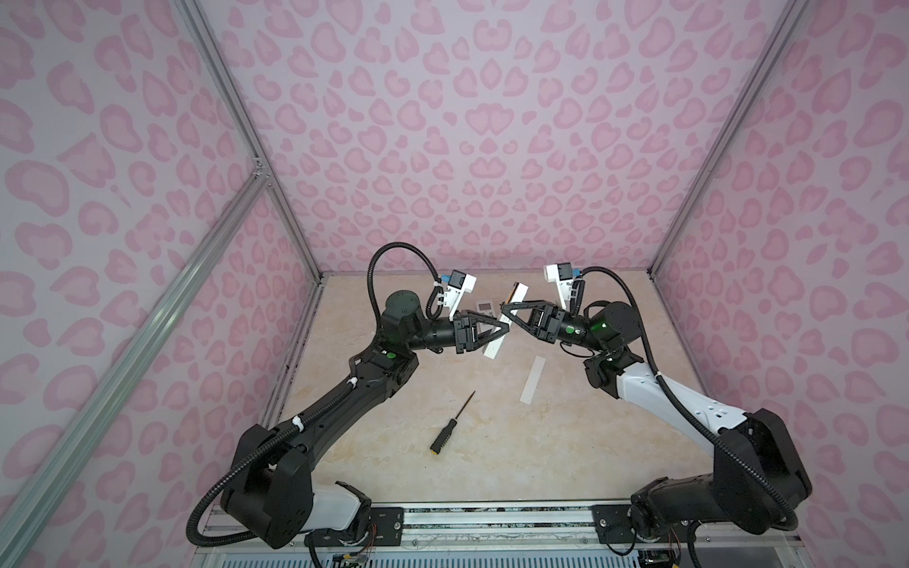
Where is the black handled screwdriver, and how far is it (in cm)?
(444, 437), 85.4 cm
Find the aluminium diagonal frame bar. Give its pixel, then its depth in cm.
(224, 226), 77.5 cm
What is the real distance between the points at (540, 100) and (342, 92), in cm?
47.2
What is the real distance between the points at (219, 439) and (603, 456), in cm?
89.1
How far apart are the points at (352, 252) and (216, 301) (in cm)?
46.5
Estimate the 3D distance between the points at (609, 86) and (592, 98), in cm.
4.1
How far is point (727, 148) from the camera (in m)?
0.903
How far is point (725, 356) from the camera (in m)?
0.959
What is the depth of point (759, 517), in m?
0.421
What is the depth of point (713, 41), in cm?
76.6
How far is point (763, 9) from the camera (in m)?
0.722
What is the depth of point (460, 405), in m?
0.921
